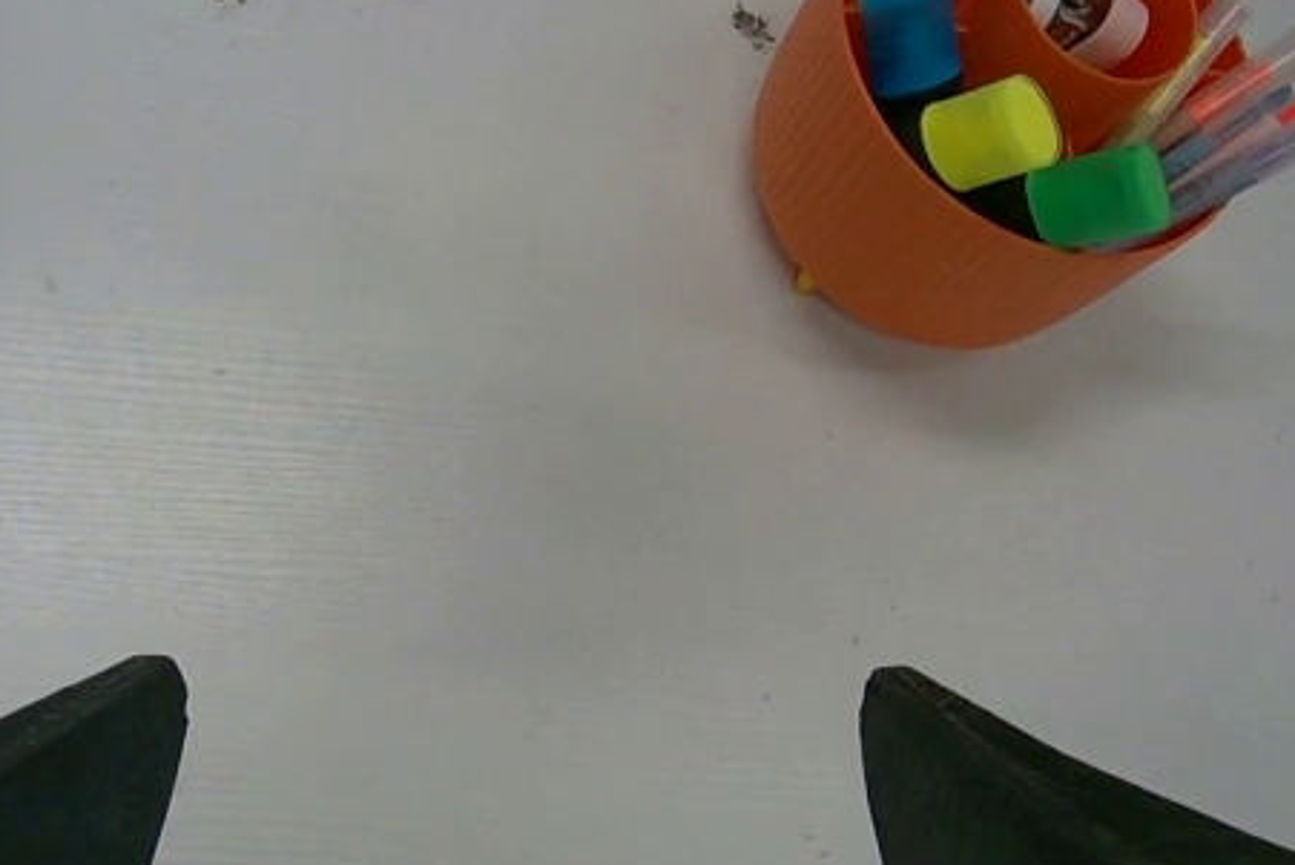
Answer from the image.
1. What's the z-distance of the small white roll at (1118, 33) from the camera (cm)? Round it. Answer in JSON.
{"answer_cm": 33}
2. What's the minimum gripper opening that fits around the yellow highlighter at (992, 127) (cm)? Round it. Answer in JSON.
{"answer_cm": 3}
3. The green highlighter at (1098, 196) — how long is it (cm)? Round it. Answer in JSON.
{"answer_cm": 5}
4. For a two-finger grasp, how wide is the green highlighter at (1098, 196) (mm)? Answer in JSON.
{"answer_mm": 25}
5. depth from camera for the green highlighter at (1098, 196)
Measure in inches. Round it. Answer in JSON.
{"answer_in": 12}
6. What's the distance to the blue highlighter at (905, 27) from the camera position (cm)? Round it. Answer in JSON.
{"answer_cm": 33}
